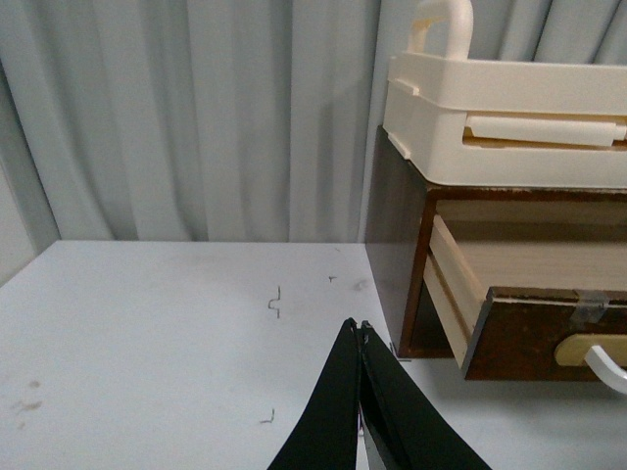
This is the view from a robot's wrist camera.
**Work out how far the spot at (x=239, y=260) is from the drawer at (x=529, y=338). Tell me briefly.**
Straight line: 0.483 m.

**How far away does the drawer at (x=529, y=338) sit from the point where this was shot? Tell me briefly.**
Maybe 0.243 m.

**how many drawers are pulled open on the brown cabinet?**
One drawer is pulled open.

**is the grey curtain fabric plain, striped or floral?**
Plain

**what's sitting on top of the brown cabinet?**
a cream-white boxy item with a handle

